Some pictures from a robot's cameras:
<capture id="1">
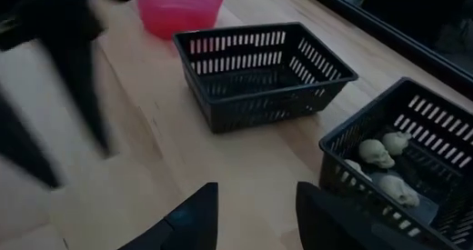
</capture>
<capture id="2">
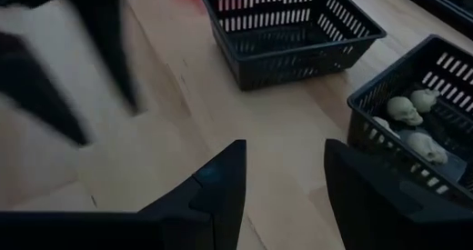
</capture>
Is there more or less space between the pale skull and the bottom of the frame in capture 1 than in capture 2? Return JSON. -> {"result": "less"}
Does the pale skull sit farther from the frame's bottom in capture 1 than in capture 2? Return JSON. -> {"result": "no"}
